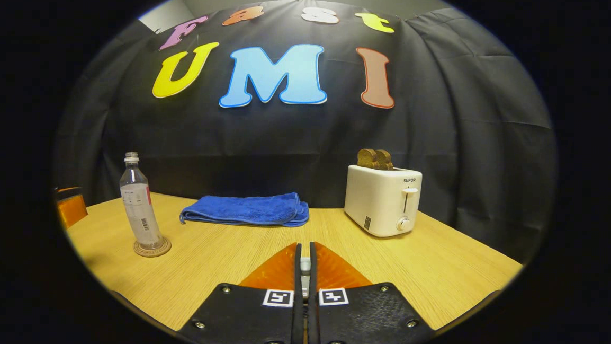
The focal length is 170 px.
Where in the image can you see the white toaster? Answer "N/A" if you can't see it. -> column 383, row 200
Guess how far the wooden table at pixel column 218, row 273 is from the lens. Answer "N/A" if you can't see it. -> 188 millimetres.
Distance from the surface at column 388, row 55 to the surface at column 293, row 78? -> 455 millimetres.
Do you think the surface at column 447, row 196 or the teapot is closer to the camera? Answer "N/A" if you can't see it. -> N/A
